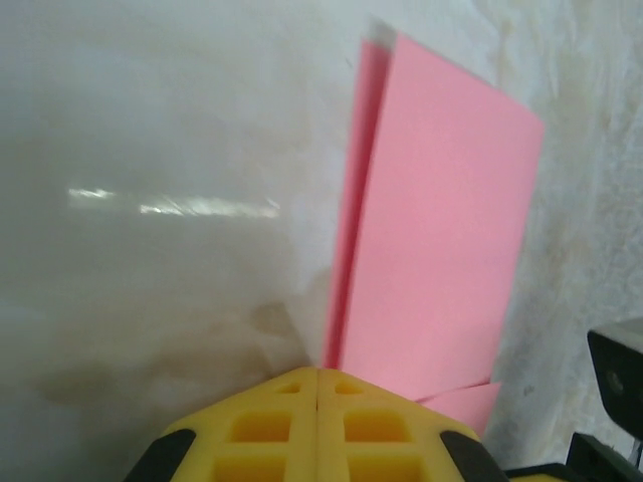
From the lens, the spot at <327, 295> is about 9.3 cm away.
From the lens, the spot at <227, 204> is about 7.2 cm away.
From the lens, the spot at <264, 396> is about 7.6 cm away.
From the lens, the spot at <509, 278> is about 16.0 cm away.
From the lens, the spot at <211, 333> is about 7.4 cm away.
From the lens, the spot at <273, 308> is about 8.3 cm away.
